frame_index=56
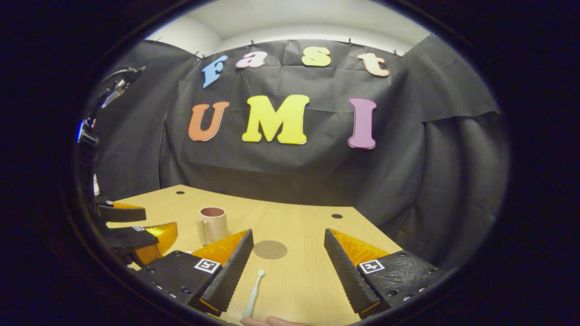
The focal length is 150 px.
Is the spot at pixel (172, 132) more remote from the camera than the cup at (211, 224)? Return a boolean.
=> True
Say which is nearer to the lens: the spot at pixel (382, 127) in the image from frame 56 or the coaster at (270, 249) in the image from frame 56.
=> The coaster at (270, 249) in the image from frame 56
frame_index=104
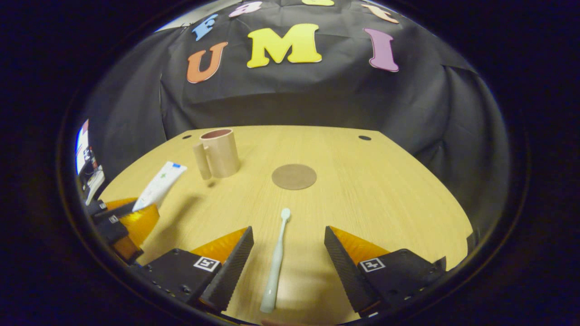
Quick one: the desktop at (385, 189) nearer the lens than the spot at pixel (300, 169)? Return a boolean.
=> True
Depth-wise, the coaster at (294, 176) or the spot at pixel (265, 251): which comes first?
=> The spot at pixel (265, 251)
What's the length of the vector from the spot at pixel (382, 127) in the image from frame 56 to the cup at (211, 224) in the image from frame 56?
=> 89.8 centimetres
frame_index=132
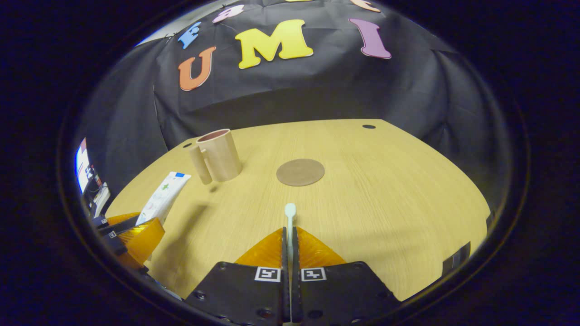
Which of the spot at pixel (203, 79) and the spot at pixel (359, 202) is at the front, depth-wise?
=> The spot at pixel (359, 202)
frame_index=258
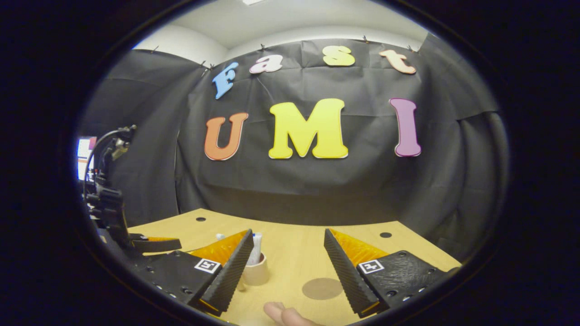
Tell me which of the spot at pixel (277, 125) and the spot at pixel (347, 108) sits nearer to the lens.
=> The spot at pixel (347, 108)
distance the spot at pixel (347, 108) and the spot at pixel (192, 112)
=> 109.5 centimetres
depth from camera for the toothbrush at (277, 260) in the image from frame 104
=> 14.4 centimetres
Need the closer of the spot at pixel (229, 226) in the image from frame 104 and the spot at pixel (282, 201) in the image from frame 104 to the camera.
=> The spot at pixel (229, 226) in the image from frame 104
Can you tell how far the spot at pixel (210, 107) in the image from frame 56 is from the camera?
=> 84.1 centimetres
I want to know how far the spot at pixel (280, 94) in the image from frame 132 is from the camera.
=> 58.2 centimetres
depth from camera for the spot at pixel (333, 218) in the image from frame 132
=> 18.1 centimetres
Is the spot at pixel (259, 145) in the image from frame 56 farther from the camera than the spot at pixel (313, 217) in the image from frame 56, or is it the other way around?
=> The spot at pixel (259, 145) in the image from frame 56
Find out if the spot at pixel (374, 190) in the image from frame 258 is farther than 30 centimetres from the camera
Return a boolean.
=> True
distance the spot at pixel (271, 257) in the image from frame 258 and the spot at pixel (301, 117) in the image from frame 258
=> 68.5 centimetres
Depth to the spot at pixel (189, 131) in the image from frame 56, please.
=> 84.0 centimetres
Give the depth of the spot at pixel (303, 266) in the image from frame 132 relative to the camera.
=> 7.7 centimetres
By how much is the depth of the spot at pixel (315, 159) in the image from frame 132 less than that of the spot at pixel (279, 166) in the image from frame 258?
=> 35.6 centimetres
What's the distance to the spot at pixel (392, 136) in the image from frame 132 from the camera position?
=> 40.9 centimetres
